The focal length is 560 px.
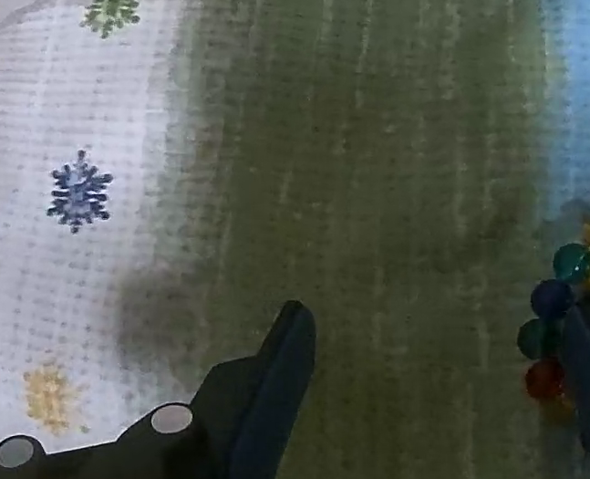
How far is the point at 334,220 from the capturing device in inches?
5.42

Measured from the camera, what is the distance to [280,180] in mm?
143

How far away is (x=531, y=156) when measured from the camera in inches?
5.10

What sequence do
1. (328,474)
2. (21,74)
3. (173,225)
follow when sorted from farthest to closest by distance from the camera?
(21,74)
(173,225)
(328,474)

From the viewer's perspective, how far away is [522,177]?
12.9cm

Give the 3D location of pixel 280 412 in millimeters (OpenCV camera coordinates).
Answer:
(-4, 30, 95)

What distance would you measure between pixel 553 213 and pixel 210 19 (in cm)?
11.2

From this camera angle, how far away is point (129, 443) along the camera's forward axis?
0.078 metres

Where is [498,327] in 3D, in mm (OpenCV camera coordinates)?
(46, 21, 123)

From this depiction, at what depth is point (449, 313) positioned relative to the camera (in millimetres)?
126

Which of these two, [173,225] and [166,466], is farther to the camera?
[173,225]

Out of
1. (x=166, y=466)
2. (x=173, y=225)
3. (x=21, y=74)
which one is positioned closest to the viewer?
(x=166, y=466)

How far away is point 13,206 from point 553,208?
156 millimetres

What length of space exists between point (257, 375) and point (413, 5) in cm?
11.0

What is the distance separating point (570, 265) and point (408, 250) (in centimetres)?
3.8

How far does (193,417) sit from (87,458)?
18mm

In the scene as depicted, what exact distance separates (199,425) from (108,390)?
0.229 feet

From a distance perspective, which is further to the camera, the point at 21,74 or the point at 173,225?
the point at 21,74

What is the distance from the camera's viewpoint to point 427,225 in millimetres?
132

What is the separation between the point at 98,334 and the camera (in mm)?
144

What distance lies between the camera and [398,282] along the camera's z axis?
131 millimetres

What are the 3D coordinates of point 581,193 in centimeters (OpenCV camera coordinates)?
(7.0, -1.0, 12.5)
